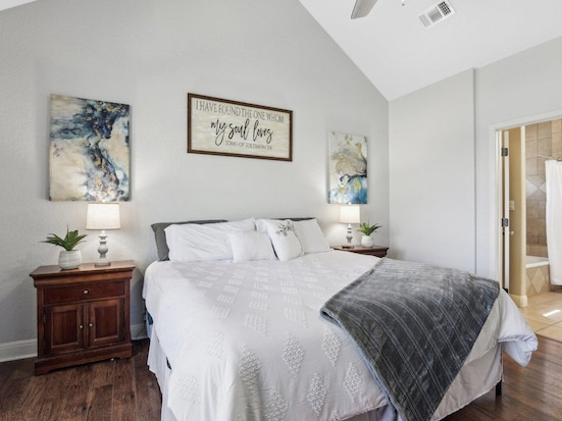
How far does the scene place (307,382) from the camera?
1.17 m

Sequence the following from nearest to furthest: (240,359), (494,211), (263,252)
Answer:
(240,359) → (263,252) → (494,211)

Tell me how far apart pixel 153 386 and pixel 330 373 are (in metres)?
1.47

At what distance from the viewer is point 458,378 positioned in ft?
5.57

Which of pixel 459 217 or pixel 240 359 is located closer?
pixel 240 359

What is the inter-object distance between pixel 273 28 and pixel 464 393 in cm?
385

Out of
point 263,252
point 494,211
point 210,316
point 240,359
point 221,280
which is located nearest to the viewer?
point 240,359

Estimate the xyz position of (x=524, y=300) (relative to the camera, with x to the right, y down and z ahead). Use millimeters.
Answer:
(2941, 1083, 3815)

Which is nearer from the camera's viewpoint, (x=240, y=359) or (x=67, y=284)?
(x=240, y=359)

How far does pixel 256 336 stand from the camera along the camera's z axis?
118cm

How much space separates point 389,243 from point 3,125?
443 cm

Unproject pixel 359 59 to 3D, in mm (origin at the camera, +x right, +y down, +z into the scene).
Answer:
(1041, -2002, 4171)

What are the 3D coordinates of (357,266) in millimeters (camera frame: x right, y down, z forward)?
(597, 438, 2462)

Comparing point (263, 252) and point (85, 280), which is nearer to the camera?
point (85, 280)

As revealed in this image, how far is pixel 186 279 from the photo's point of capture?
2.01 metres

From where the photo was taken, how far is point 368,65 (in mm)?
4183

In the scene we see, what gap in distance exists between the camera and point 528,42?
9.85 ft

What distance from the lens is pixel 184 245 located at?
9.01 ft

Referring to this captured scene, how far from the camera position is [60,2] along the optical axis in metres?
2.69

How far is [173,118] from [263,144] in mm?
996

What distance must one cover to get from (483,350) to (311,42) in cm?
369

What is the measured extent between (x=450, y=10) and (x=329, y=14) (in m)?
1.34

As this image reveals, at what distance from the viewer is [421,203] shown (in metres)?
4.10
